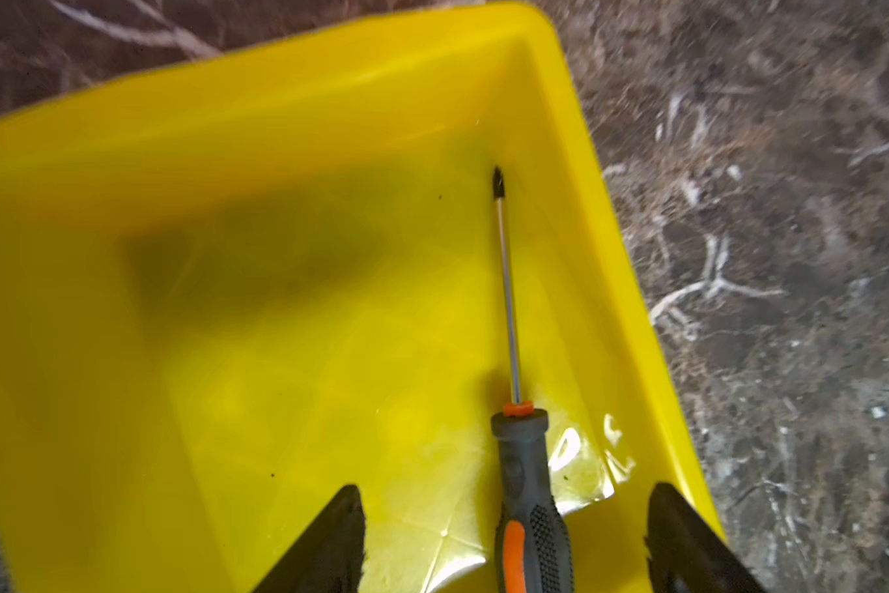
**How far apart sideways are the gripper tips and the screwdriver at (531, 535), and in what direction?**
That's 1 cm right.

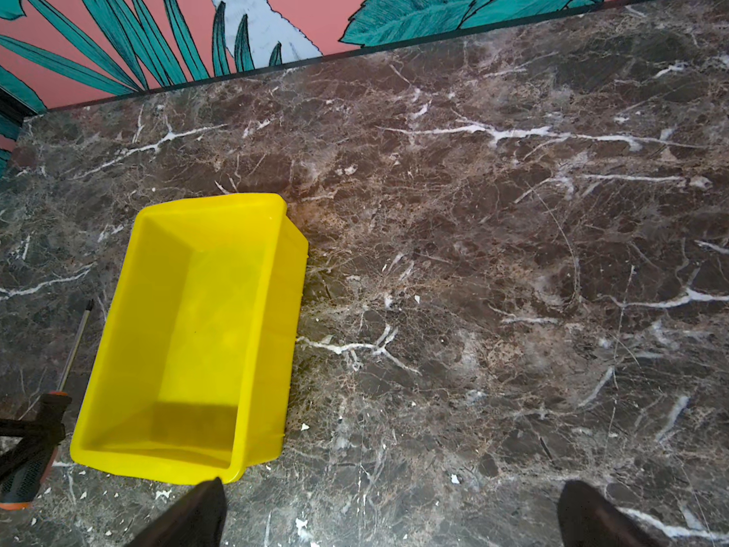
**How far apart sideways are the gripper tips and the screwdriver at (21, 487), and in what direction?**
That's 33 cm left.

